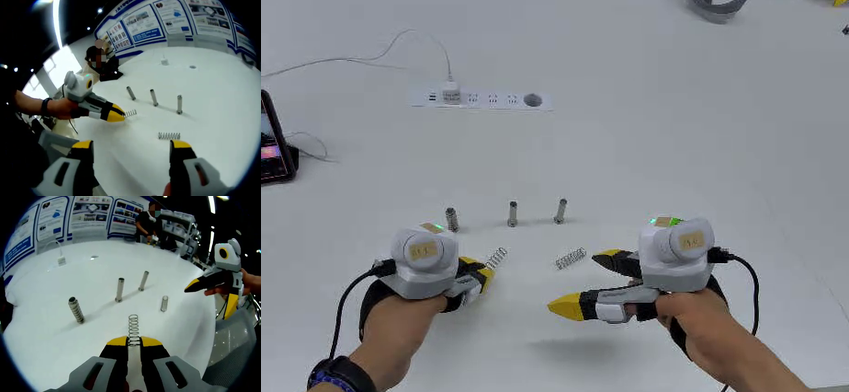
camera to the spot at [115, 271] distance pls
299 mm.
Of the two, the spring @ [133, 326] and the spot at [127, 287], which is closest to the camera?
The spring @ [133, 326].
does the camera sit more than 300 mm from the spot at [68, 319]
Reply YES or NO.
NO.
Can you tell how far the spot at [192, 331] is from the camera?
169 mm.
